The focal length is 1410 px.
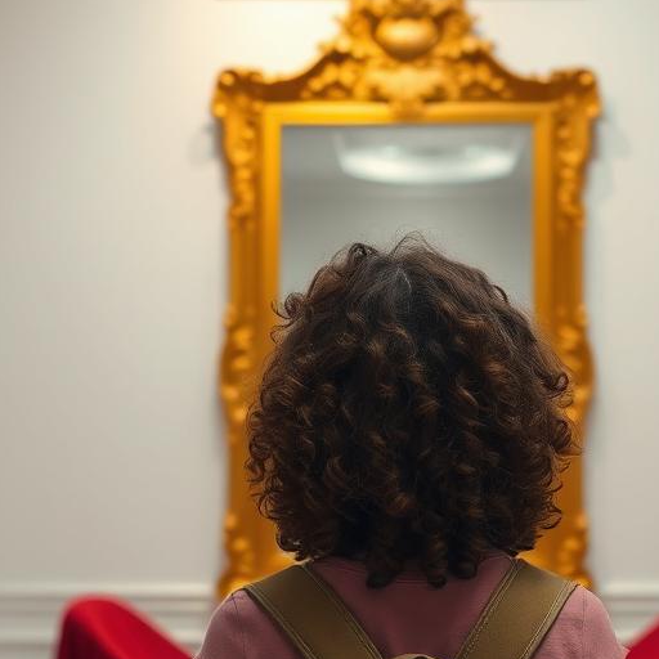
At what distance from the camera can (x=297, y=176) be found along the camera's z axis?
4797 millimetres

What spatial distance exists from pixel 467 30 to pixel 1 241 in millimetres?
1730

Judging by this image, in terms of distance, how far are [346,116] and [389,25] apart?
0.33 m

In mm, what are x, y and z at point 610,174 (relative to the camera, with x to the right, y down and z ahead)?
(955, -526, 4791)

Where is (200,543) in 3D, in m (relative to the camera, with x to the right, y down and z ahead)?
(-0.44, 0.73, 4.80)

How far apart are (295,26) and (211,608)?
78.3 inches

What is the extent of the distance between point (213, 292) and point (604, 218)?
4.44ft

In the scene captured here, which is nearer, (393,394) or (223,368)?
(393,394)

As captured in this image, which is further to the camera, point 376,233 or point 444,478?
point 376,233

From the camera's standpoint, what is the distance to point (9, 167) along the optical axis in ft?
16.1

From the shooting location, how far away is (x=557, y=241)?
15.5ft

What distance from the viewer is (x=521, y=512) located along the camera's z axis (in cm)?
132

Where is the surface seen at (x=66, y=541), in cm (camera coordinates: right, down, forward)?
(-89, 72, 483)

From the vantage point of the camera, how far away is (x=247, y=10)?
488 centimetres

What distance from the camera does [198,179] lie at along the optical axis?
16.0 ft

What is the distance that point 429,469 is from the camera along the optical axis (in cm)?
128

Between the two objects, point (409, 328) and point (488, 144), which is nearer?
point (409, 328)

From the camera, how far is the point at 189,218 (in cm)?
486

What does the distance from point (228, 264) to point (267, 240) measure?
0.55 feet

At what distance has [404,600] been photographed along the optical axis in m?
1.30

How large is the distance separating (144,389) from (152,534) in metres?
0.49
